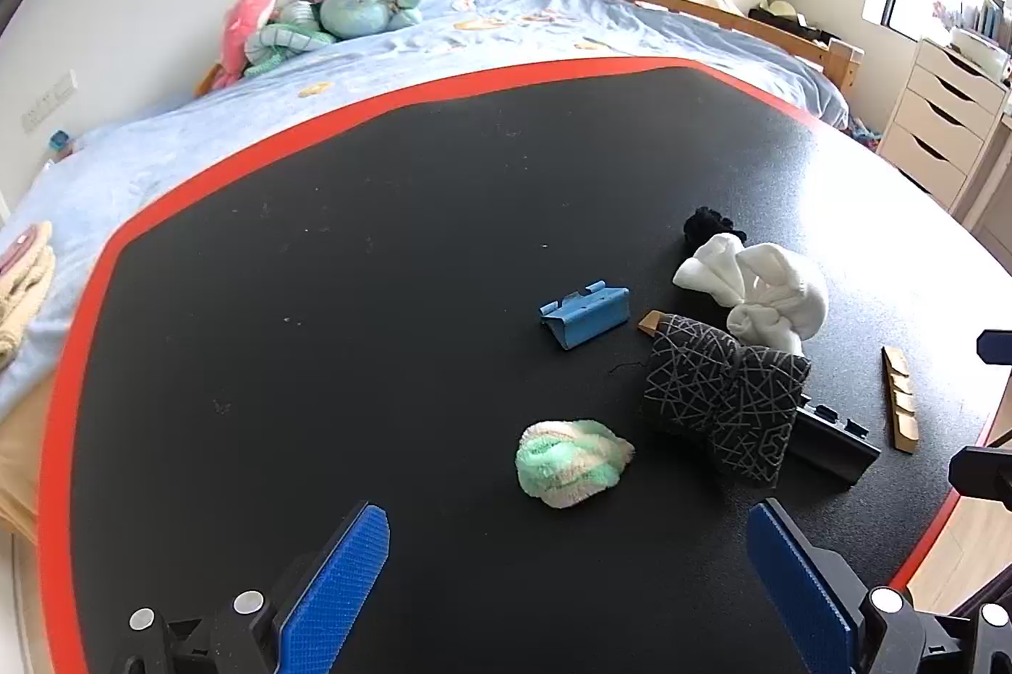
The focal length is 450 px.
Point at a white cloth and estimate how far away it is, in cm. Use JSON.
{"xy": [758, 292], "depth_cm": 15.3}
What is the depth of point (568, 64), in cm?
39.8
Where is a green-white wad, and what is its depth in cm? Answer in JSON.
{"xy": [573, 462], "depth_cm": 12.8}
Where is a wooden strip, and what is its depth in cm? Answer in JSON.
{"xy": [900, 397], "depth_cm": 16.1}
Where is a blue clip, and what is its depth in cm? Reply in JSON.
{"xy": [586, 314], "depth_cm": 16.7}
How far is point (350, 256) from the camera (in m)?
0.201
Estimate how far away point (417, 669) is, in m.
0.106
